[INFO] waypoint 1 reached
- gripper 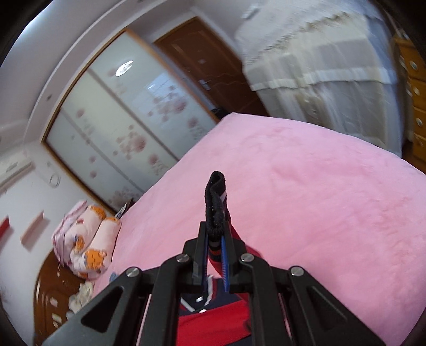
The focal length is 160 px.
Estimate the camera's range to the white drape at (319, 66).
0.58 m

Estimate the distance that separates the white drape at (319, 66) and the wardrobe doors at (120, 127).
2.10 m

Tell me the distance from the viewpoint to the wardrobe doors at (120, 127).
1.72 m

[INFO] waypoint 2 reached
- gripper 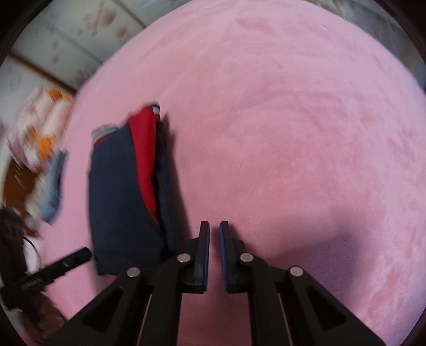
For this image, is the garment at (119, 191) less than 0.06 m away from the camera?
no

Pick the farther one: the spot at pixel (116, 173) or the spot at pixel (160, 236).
the spot at pixel (116, 173)

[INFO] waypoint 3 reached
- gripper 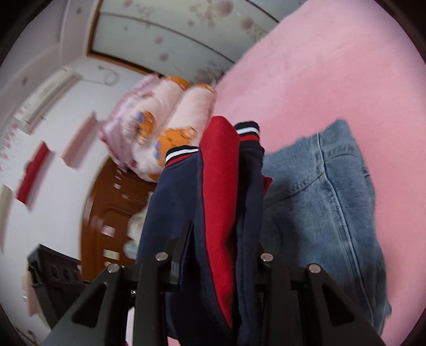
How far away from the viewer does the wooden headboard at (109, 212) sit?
0.87 m

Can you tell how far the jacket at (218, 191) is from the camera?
0.09 m

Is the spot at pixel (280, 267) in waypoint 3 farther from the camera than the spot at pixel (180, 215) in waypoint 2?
no

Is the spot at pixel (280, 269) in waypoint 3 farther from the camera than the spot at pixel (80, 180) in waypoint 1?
no

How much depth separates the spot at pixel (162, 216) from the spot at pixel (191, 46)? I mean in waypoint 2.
0.10 m

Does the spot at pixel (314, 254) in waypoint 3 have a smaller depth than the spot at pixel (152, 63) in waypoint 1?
yes

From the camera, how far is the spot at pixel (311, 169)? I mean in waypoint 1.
0.38 m

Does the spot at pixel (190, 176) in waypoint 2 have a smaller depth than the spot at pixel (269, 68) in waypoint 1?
yes

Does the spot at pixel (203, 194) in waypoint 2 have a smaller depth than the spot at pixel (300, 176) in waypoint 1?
yes

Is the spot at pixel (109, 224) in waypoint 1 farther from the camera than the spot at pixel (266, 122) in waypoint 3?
yes

